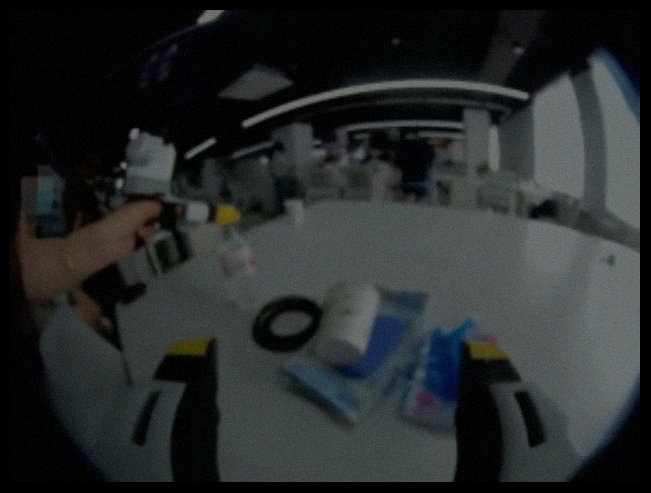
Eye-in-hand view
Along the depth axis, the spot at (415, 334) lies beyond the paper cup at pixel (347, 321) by 4.7 cm.
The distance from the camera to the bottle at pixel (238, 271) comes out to 31.1 cm.
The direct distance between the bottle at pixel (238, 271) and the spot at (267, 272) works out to 15.6 cm.
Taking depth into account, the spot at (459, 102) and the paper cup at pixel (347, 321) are 559.0 cm apart.
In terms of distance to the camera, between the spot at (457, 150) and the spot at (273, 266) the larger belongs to the spot at (457, 150).
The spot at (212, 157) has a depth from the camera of 470.0 cm.
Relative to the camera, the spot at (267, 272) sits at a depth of 46.6 cm.
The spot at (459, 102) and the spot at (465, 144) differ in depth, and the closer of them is the spot at (459, 102).
